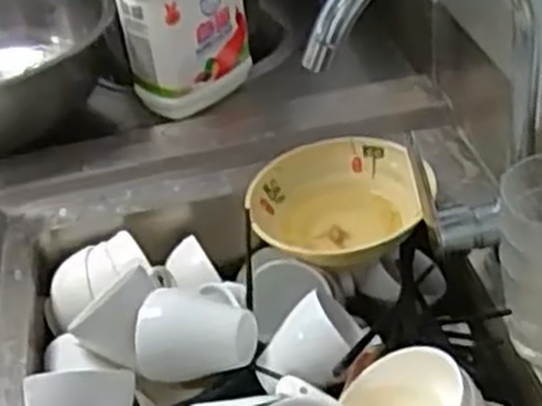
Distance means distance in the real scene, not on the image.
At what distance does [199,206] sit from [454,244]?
0.984 feet

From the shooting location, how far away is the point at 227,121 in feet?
3.343

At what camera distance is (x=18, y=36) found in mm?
1136

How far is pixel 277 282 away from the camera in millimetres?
813

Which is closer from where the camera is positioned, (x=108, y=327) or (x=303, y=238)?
(x=108, y=327)

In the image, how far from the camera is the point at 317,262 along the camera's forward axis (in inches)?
30.64

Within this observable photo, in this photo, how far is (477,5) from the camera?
0.891 m

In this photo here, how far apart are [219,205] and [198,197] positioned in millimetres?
25

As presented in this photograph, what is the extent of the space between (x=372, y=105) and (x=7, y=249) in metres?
0.425

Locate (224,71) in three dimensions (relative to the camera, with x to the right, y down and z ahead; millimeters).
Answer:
(-55, -159, 1027)

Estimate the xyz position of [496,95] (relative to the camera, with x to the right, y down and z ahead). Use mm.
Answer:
(262, -125, 967)

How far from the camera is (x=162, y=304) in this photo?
755 millimetres

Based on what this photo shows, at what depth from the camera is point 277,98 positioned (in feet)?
3.426

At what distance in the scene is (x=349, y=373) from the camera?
0.685 metres

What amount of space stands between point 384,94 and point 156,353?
42.5 centimetres

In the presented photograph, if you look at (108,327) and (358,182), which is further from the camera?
(358,182)

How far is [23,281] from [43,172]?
0.548 feet

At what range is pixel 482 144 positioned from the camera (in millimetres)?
994

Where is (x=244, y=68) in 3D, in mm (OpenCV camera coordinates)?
(-32, -167, 1059)

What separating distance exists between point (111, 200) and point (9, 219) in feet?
0.357
